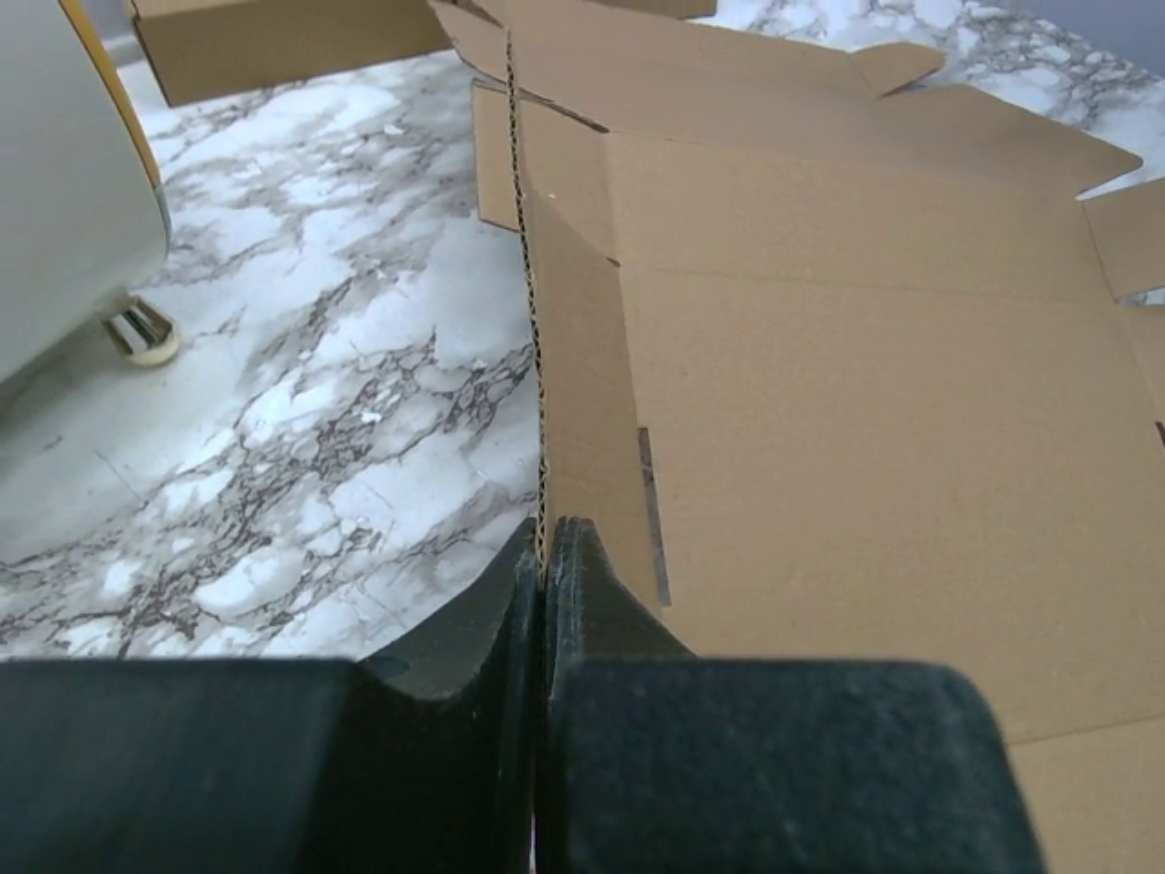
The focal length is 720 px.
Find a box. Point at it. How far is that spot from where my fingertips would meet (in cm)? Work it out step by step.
Where the fingertips would meet: pixel (554, 535), depth ≈ 14.9 cm
Box: pixel (208, 46), depth ≈ 39.5 cm
Ahead = object depth - fingertip depth = 39.5 - 14.9 = 24.6 cm
Right of the fingertips ≈ -20.6 cm
Down from the fingertips ≈ -24.2 cm
Total distance = √(ahead² + right² + down²) = √(24.6² + (-20.6)² + (-24.2)²) = 40.2 cm
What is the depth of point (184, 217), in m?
0.365
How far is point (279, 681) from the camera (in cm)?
3.3
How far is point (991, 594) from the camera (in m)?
0.263
